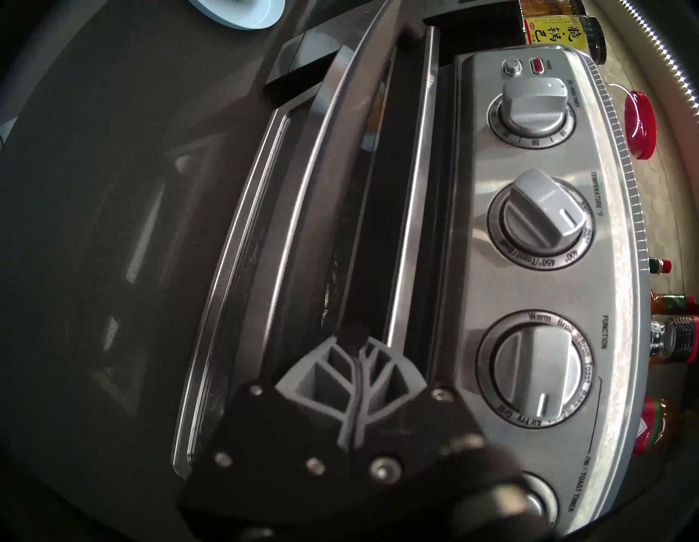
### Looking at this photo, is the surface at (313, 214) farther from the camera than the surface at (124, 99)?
No

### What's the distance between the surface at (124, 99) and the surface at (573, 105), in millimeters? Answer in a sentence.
The distance is about 345 millimetres.

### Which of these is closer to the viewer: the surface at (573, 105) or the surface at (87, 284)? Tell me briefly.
the surface at (573, 105)

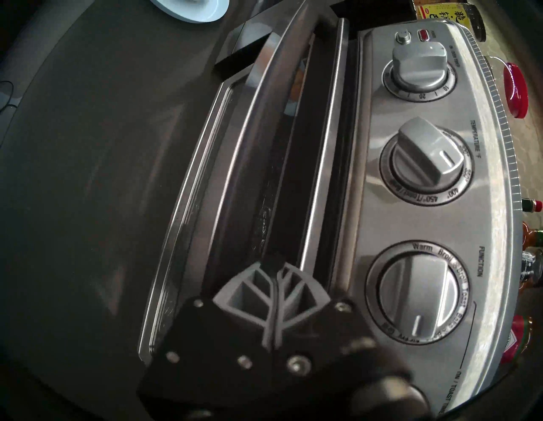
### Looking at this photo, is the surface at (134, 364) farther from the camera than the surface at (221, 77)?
No

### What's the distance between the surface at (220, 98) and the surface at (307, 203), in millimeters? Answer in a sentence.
The distance is about 223 millimetres.

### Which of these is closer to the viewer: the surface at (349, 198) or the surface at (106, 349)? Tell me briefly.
the surface at (349, 198)

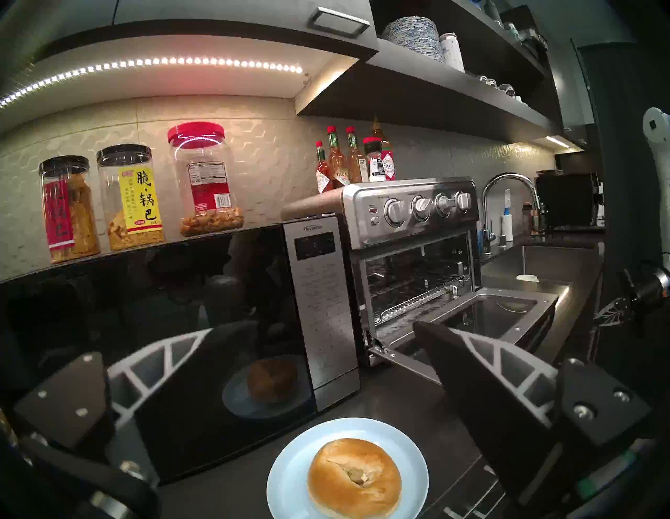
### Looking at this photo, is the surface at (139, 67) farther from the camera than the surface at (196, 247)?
Yes

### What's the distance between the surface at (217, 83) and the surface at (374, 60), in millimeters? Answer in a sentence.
The distance is about 366 millimetres.

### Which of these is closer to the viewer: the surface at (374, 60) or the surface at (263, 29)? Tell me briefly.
the surface at (263, 29)

